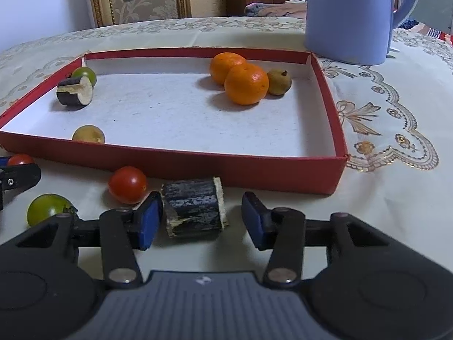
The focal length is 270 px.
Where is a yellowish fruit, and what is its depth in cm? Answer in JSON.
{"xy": [280, 78], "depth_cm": 26.9}
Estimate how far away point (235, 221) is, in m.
0.161
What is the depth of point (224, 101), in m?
0.280
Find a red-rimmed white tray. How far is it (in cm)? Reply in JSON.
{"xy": [166, 121], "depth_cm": 26.1}
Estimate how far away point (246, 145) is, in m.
0.221
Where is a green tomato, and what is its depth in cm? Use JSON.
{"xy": [47, 205], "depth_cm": 14.4}
